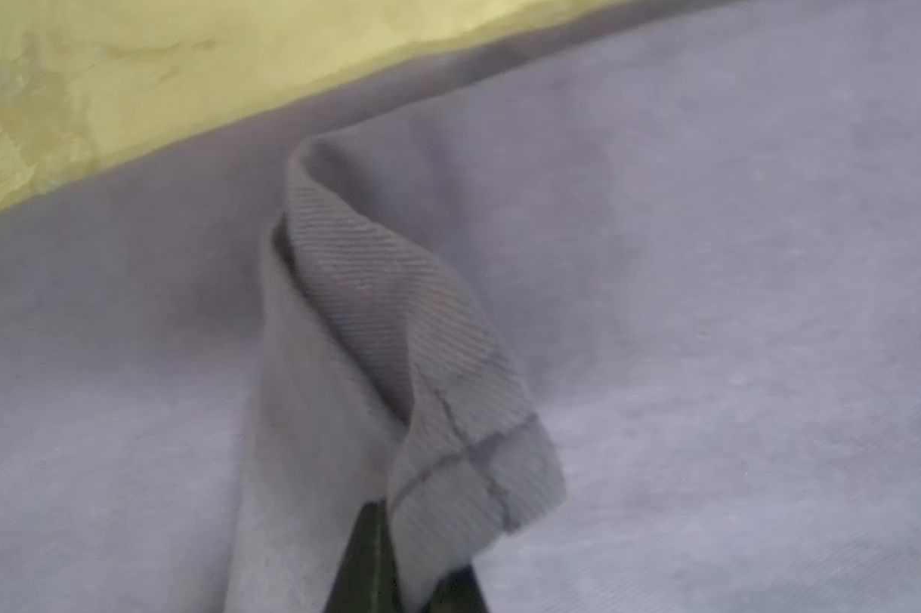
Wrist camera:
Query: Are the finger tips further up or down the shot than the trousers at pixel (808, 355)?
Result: Down.
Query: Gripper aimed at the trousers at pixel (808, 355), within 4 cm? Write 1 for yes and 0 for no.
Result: 0
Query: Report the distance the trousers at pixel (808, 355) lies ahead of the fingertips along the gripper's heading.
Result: Approx. 2.9 cm.
